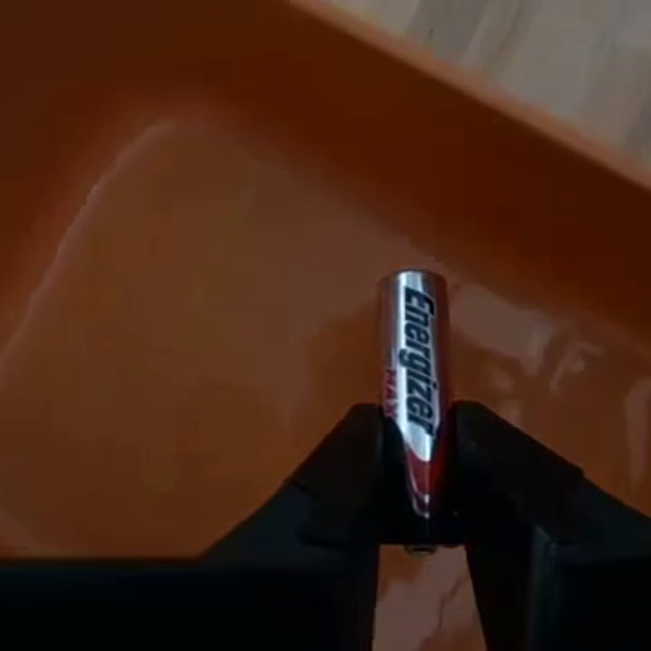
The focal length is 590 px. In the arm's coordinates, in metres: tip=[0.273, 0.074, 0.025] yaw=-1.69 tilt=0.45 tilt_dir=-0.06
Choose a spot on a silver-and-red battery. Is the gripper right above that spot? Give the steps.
Silver-and-red battery: at (413, 290)
Spot straight below the gripper: (405, 433)
Error right in the image: about 0.002 m
Error up in the image: about 0.025 m
Image right, in the arm's axes = (cos(yaw), sin(yaw)) = (cos(-1.69), sin(-1.69)) = (-0.119, -0.993)
Image up, in the arm's axes = (-sin(yaw), cos(yaw)) = (0.993, -0.119)
Move = error right * image right + error up * image up = 0.002 * (-0.119, -0.993) + 0.025 * (0.993, -0.119) = (0.025, -0.005) m
New position = tip + move = (0.273, 0.074) + (0.025, -0.005) = (0.298, 0.069) m
Distance to move = sqrt(0.025^2 + (-0.005)^2) = 0.025 m
Lined up (within 0.02 m)? 0.025 >= 0.02, so no
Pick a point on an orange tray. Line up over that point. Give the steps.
Orange tray: at (127, 183)
Spot straight below the gripper: (405, 433)
Error right in the image: about -0.065 m
Error up in the image: about 0.058 m
Image right, in the arm's axes = (cos(yaw), sin(yaw)) = (cos(-1.69), sin(-1.69)) = (-0.119, -0.993)
Image up, in the arm's axes = (-sin(yaw), cos(yaw)) = (0.993, -0.119)
Move = error right * image right + error up * image up = -0.065 * (-0.119, -0.993) + 0.058 * (0.993, -0.119) = (0.065, 0.058) m
New position = tip + move = (0.273, 0.074) + (0.065, 0.058) = (0.338, 0.132) m
Distance to move = sqrt(0.065^2 + 0.058^2) = 0.087 m
Lined up already (within 0.02 m)? 0.087 >= 0.02, so no
